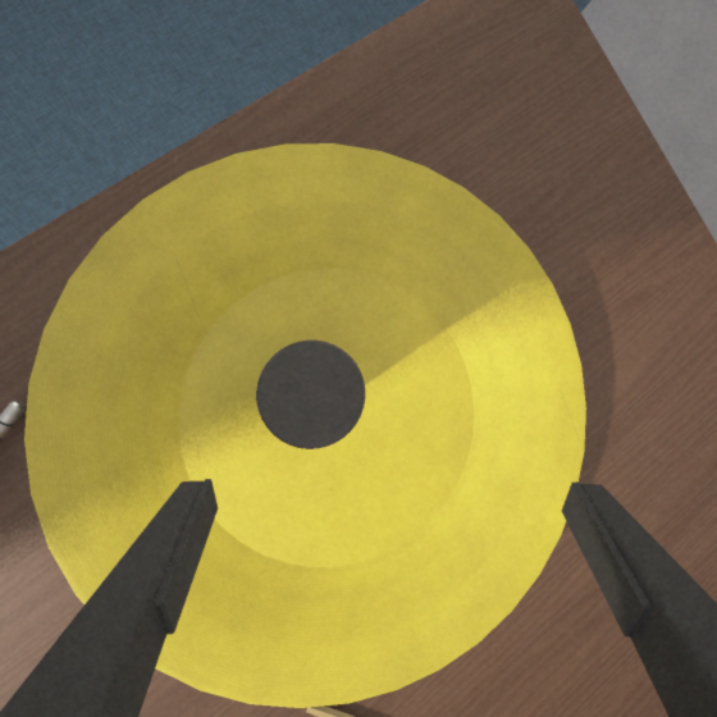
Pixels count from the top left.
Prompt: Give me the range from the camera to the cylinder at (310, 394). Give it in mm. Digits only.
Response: 142

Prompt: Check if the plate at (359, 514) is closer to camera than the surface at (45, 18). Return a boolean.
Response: true

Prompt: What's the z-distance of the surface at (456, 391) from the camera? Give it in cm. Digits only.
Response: 22.5

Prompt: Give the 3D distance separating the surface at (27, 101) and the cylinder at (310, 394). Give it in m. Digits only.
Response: 1.290

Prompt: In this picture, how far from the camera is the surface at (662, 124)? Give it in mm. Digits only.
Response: 493

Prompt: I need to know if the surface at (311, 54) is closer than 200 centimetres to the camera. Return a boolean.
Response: true

